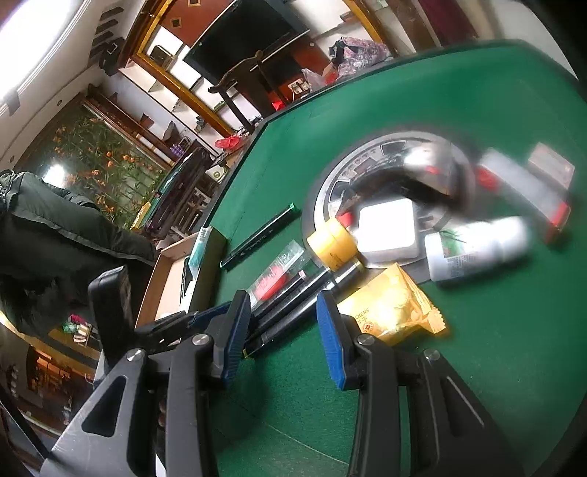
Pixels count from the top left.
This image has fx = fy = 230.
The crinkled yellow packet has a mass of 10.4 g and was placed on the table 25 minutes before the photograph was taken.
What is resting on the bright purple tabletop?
The tabletop is green, not purple; various small items rest on it.

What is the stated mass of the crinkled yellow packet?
The stated mass of the crinkled yellow packet is 10.4 g.

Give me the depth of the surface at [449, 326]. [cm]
Roughly 11.3 cm.

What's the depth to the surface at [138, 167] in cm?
Roughly 258.5 cm.

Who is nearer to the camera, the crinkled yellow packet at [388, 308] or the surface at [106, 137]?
The crinkled yellow packet at [388, 308].

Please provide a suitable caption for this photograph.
A robotic gripper reaches towards an assortment of small items on a green table in a cluttered room.

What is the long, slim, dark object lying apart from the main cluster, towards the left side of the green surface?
It appears to be a black marker or pen.

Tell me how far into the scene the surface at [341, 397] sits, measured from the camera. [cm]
Roughly 13.5 cm.

